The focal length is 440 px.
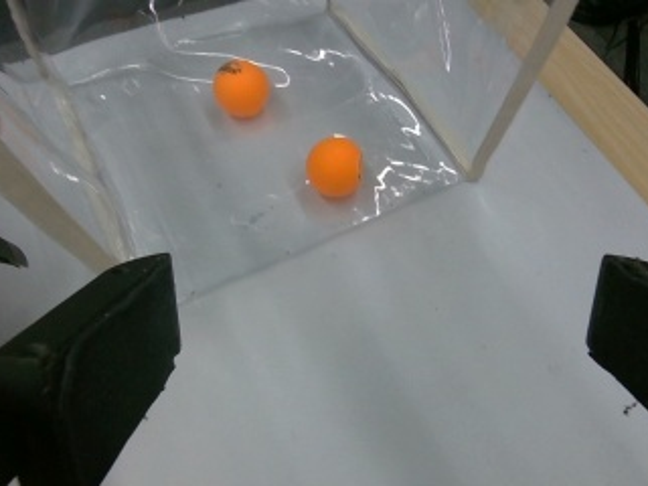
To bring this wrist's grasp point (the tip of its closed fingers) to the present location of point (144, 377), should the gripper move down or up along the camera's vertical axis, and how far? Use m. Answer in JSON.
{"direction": "down", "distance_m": 0.017}

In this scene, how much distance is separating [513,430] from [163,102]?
1.078ft

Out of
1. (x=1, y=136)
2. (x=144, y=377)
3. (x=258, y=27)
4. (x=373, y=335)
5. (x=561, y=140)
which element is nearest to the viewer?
(x=144, y=377)

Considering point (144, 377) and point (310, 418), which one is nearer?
point (144, 377)

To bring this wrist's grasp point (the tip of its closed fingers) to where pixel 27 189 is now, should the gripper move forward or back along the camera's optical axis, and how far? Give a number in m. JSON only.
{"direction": "forward", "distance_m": 0.031}

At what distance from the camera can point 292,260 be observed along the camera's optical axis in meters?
0.289

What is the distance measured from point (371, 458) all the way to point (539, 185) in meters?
0.225

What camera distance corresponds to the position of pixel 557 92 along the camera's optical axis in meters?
0.385

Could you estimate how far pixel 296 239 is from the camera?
29.5cm

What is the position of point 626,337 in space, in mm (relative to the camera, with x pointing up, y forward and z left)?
(-18, 80, -57)

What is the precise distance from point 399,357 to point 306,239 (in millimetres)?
96

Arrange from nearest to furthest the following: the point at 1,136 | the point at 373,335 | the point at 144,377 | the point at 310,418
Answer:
the point at 144,377, the point at 1,136, the point at 310,418, the point at 373,335

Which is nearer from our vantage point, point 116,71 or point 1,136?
point 1,136

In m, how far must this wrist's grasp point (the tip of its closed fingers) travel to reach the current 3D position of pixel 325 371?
0.164

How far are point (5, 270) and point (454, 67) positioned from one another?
359mm

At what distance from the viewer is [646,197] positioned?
0.340 m

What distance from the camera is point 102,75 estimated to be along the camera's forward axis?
0.347 metres

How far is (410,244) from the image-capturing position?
0.971 ft

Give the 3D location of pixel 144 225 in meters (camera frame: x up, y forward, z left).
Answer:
(0.011, 0.296, 0.118)

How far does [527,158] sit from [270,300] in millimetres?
221

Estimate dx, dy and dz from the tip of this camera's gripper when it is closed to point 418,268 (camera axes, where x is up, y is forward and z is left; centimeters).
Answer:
(-1.0, 17.7, -4.8)

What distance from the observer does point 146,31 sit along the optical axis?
0.364m

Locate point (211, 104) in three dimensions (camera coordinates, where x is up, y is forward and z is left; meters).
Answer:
(0.106, 0.340, 0.085)

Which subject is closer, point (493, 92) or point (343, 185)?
point (343, 185)

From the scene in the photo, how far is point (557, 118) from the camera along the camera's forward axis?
348 millimetres

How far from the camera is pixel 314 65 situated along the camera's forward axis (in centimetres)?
36.0

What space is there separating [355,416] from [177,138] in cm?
22.8
